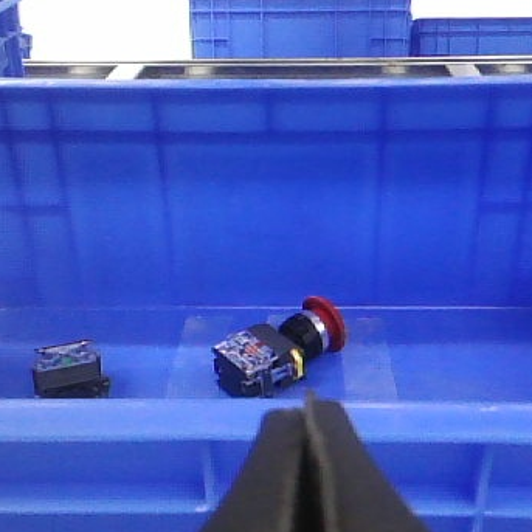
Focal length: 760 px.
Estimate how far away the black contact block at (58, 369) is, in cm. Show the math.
Real span ≈ 3.7 cm
Edges: (33, 369), (101, 369)
Span in pixels = 101 − 33 = 68 px
Distance = focal length × real span ÷ span in pixels = 760 × 3.7 ÷ 68 = 41.4 cm
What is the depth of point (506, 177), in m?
0.485
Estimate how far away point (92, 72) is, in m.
1.135
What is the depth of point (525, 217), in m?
0.497
